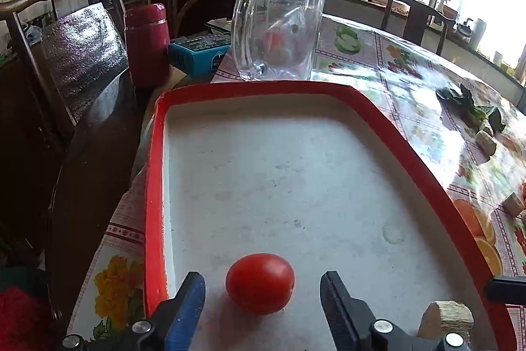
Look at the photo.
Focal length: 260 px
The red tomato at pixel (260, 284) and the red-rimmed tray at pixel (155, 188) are 3.5 inches apart.
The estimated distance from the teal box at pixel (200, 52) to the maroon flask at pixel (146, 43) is 3.8 inches.
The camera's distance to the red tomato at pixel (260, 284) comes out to 4.5 inches.
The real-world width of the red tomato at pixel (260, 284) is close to 1.3 inches.
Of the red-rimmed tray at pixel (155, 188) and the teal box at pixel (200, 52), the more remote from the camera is the teal box.
